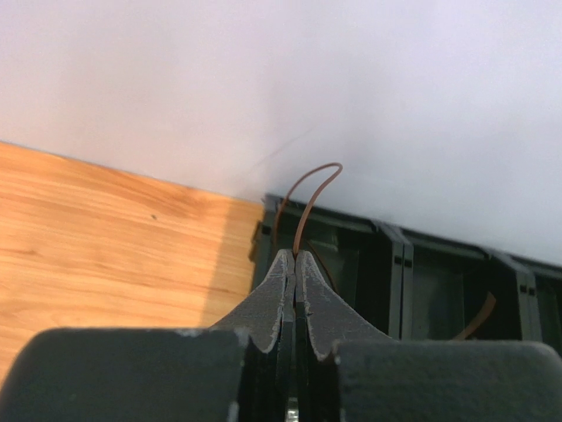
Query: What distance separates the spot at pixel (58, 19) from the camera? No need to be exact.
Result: 209 mm.
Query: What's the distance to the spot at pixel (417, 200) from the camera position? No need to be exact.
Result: 324 mm.
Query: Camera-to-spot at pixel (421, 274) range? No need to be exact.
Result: 398 mm.
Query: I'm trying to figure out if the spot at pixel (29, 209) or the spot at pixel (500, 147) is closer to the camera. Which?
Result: The spot at pixel (500, 147).
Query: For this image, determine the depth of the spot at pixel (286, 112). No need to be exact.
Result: 246 mm.
